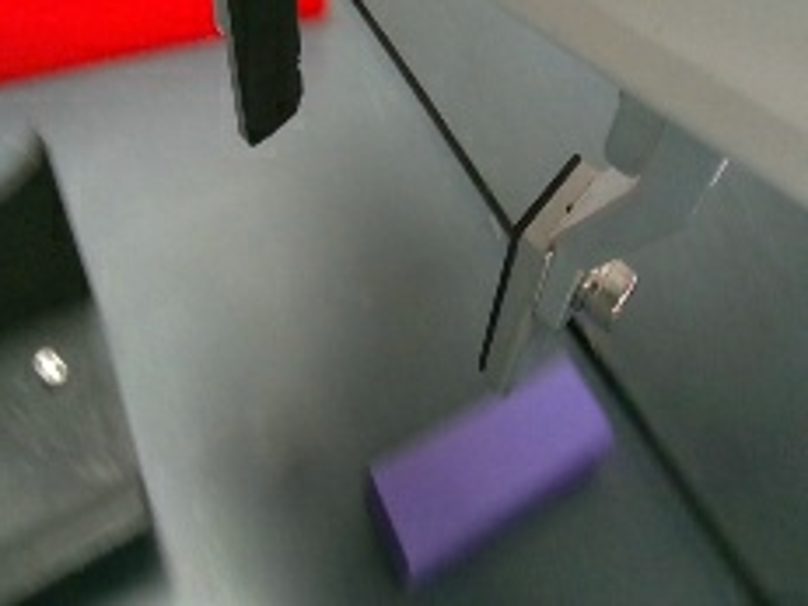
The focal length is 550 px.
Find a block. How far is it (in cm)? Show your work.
Position in the image: (442, 495)
Edge pixels: (384, 531), (600, 407)
Apparent size = √((600 − 384)² + (531 − 407)²) = 249 px
Actual size ≈ 10.1 cm
Depth = focal length × actual size ÷ apparent size = 550 × 10.1 ÷ 249 = 22.3 cm
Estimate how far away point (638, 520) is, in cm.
22.9
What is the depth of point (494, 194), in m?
0.302
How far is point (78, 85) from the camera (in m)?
0.322
